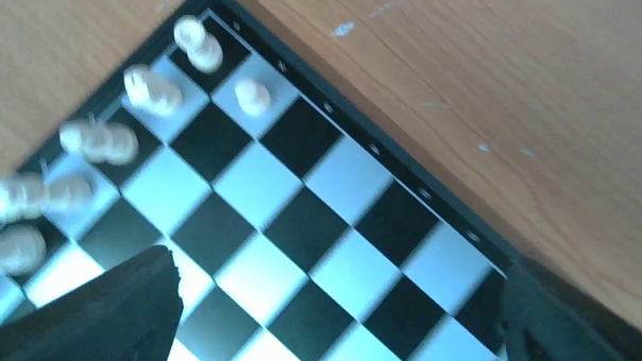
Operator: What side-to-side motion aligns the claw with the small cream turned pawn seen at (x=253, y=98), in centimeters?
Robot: Something like 4.5 cm to the left.
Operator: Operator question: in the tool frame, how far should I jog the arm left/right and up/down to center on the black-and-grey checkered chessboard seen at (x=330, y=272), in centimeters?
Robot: You'd move 0.8 cm to the left and 7.8 cm down.
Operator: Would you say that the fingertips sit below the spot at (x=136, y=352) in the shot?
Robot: No.
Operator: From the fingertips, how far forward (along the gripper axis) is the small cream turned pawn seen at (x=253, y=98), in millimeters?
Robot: Roughly 114 mm ahead of the tips.
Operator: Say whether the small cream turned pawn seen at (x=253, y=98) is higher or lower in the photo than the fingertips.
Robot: The small cream turned pawn seen at (x=253, y=98) is higher in the photo.
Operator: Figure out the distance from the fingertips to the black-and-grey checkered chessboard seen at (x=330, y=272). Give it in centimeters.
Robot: Roughly 11.2 cm.
